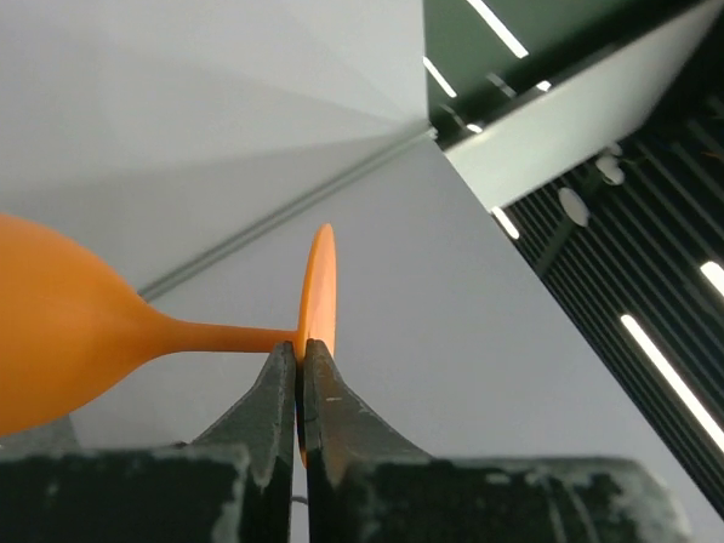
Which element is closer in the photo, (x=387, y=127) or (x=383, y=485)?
(x=383, y=485)

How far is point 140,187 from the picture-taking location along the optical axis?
2.703 feet

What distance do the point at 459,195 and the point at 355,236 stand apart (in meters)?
0.219

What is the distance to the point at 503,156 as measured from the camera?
171.8cm

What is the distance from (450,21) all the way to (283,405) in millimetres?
1382

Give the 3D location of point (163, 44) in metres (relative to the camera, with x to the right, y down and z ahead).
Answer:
(-0.250, -0.286, 0.635)

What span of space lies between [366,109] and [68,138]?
518 mm

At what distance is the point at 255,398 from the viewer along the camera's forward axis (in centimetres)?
9.5

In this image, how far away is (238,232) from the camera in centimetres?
109.3

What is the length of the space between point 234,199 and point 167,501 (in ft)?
3.271

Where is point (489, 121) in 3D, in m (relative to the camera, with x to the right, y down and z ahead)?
(0.343, -0.410, 1.475)

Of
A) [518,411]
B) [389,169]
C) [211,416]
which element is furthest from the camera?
[389,169]

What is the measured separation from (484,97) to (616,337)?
1.784 meters

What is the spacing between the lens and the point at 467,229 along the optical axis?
1040 mm

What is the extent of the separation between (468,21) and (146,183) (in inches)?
35.97

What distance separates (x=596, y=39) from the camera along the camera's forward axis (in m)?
1.520

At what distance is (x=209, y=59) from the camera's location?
0.693 m

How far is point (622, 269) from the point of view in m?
2.701

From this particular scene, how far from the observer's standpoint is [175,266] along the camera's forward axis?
1077 millimetres

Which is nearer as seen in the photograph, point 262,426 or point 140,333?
point 262,426

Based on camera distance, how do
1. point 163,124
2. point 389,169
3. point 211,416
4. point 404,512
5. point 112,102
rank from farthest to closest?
point 389,169 → point 211,416 → point 163,124 → point 112,102 → point 404,512

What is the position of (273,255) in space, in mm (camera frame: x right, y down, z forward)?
(-188, -34, 1087)

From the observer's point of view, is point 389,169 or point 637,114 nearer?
point 389,169
